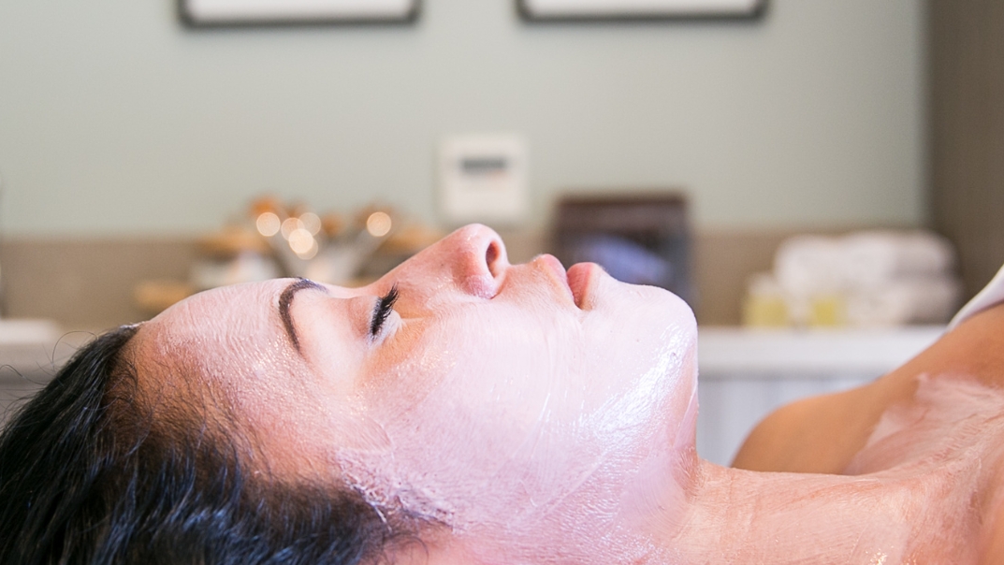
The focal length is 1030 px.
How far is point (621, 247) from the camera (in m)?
2.398
